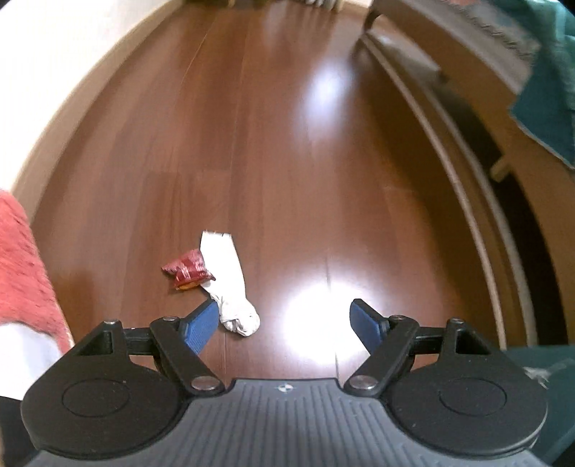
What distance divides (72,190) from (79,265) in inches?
5.13

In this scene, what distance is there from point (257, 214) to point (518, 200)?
2.026ft

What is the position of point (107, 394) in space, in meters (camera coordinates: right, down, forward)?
(-0.044, 0.037, 0.047)

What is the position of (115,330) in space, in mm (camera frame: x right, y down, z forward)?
(-61, 32, 79)

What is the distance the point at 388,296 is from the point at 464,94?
1.674ft

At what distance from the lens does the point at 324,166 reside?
448 millimetres

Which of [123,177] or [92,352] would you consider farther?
[123,177]

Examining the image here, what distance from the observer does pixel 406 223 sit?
433 mm

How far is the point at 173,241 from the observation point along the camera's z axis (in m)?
0.327

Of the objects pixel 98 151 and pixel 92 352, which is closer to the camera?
pixel 92 352

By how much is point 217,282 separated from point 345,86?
23.28 inches

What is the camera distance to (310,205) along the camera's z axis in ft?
1.318

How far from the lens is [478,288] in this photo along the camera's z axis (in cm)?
41.0

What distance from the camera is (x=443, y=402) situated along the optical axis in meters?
0.048

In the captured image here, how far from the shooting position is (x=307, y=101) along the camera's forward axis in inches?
21.03

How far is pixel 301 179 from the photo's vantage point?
0.421m

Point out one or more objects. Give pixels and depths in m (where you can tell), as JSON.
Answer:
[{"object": "crumpled white paper", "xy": [230, 287], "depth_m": 0.309}, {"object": "pink slipper", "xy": [21, 266]}, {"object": "small red wrapper", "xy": [187, 268], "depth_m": 0.304}, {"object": "floor", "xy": [272, 151], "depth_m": 0.436}]
